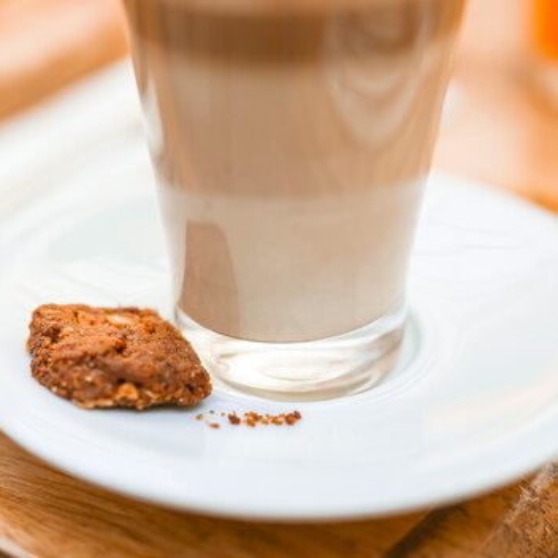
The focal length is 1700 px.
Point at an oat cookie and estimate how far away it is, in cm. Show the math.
Pixel: (113, 357)
Endpoints: (29, 338), (210, 381)
Size in pixels = sqrt((210 - 29)**2 + (381 - 338)**2) = 186 px
Real size ~ 4.2 cm
Distance from the camera = focal length * real size / size in pixels = 1700 * 4.2 / 186 = 38.4 cm
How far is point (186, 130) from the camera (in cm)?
38.9
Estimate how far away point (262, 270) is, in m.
0.40
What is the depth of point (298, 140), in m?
0.38
